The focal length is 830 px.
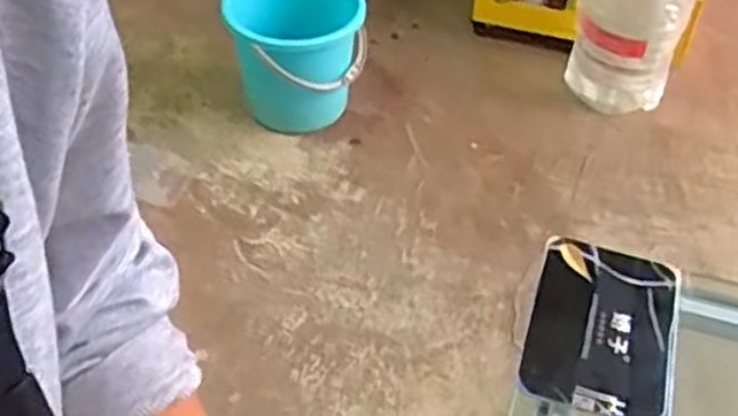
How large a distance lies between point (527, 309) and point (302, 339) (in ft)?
1.463

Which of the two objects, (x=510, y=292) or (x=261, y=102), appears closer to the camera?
(x=510, y=292)

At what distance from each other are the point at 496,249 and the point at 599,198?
0.991ft

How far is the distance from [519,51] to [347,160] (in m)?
0.634

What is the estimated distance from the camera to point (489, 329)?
5.398 ft

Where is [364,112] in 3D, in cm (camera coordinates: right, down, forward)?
(-1.1, -23.6, 204.8)

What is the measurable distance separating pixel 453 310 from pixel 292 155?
534mm

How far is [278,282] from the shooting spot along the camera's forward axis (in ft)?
5.597

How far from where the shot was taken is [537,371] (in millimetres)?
570

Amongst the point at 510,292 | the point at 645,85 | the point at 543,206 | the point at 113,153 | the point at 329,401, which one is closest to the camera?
the point at 113,153

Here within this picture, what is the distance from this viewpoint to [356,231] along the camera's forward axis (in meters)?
1.789

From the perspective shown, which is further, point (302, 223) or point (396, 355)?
point (302, 223)

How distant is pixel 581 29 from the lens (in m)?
2.082

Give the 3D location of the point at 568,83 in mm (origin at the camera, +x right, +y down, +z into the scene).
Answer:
(519, -324, 2158)

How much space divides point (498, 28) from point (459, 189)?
53.0 centimetres

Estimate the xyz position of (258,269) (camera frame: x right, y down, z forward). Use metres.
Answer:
(-0.228, 0.127, 1.722)

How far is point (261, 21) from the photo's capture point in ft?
6.080

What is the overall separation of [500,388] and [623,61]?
92.0 cm

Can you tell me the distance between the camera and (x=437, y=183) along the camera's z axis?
1934mm

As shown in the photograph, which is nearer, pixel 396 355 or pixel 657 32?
pixel 396 355

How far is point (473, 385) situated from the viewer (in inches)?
60.88

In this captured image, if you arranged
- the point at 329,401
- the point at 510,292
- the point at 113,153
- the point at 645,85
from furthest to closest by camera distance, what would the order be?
the point at 645,85
the point at 510,292
the point at 329,401
the point at 113,153

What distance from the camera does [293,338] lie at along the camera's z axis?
1606mm
